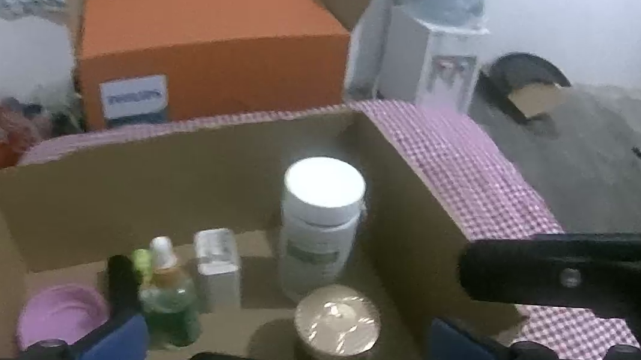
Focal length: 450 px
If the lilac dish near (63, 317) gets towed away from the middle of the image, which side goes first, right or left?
left

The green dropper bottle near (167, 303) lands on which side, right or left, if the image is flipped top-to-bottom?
left

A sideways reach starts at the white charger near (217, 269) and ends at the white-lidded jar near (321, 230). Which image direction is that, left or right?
right

